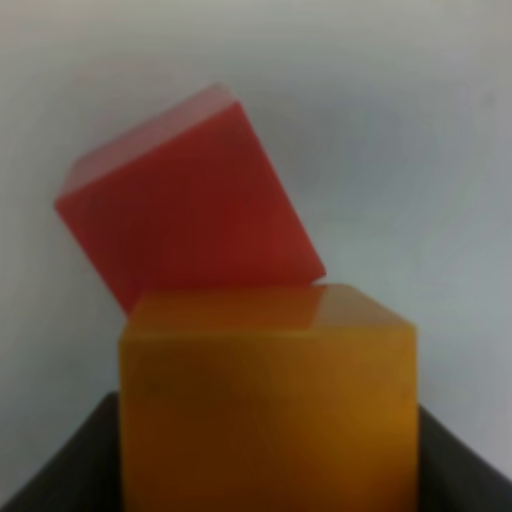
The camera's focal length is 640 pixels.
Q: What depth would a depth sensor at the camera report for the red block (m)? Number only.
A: 0.127
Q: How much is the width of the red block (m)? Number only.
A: 0.040
